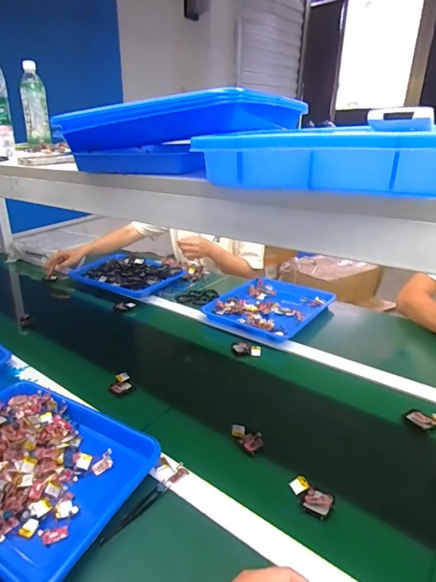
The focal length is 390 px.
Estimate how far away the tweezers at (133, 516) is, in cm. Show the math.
Opposite edges: (101, 545), (166, 482)
Physical size across the line of sight: about 12.1 cm
Size in the image = sqrt((166 - 101)^2 + (545 - 482)^2) = 91 px
Distance from the camera = focal length * physical size / size in the image = 390 * 12.1 / 91 = 51.9 cm
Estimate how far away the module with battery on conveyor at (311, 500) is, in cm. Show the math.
Opposite edges: (289, 482), (331, 511)
Physical size across the line of sight: about 7.0 cm
Size in the image = sqrt((331 - 289)^2 + (511 - 482)^2) = 51 px
Distance from the camera = focal length * physical size / size in the image = 390 * 7.0 / 51 = 53.5 cm
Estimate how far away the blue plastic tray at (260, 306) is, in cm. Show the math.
Opposite edges: (201, 310), (335, 298)
Physical size across the line of sight: about 36.6 cm
Size in the image = sqrt((335 - 201)^2 + (310 - 298)^2) = 135 px
Distance from the camera = focal length * physical size / size in the image = 390 * 36.6 / 135 = 105.7 cm
